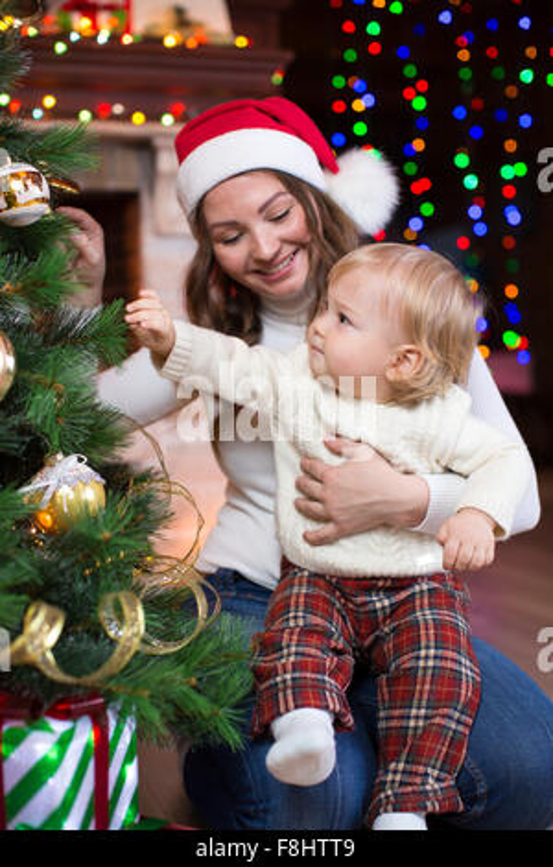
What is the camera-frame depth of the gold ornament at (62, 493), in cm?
115.1
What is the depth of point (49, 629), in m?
1.025
